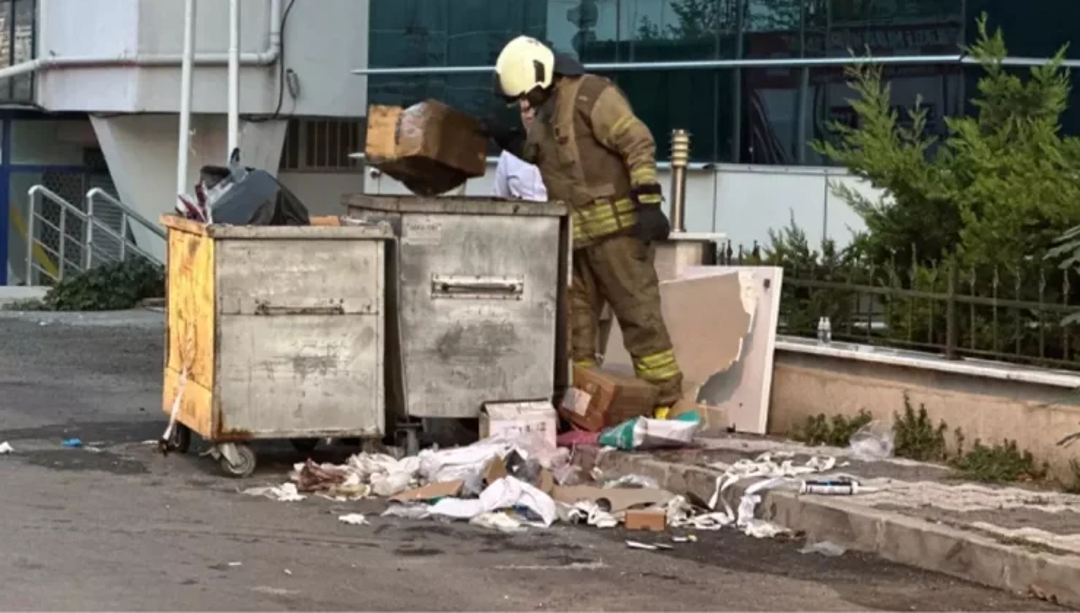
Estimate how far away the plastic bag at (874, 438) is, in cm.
875.0
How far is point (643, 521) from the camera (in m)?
7.61
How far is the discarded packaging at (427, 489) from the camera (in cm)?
800.8
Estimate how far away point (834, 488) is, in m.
7.68
